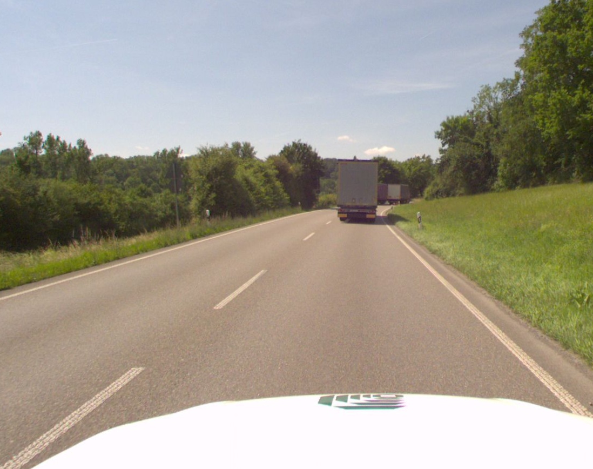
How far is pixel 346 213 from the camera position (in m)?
32.4

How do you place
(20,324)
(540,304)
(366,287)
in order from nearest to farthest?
1. (540,304)
2. (20,324)
3. (366,287)

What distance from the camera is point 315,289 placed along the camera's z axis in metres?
9.00

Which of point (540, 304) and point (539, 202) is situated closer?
point (540, 304)

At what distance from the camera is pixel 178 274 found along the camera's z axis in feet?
36.1

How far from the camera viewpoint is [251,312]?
24.0 ft

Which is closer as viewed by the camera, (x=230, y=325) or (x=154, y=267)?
(x=230, y=325)

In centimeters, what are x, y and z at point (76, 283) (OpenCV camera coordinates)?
(-396, 86, 1023)

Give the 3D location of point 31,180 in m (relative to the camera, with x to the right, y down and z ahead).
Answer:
(-23.40, -4.89, 49.66)

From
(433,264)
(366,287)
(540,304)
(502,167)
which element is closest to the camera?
(540,304)

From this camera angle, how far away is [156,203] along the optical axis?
79161 millimetres

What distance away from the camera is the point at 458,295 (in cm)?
805

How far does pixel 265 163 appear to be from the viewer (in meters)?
56.5

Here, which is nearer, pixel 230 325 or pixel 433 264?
pixel 230 325

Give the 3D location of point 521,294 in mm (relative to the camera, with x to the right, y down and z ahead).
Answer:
(3207, 843, 7185)

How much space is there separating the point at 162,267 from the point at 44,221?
41.1m

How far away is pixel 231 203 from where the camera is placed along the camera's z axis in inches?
1376

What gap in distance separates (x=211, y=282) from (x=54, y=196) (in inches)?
1958

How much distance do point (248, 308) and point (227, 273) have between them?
12.0 feet

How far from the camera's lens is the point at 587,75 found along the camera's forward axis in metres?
41.7

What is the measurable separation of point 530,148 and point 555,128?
12.8 meters

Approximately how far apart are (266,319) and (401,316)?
5.75 feet

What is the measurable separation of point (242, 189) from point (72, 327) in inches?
1285
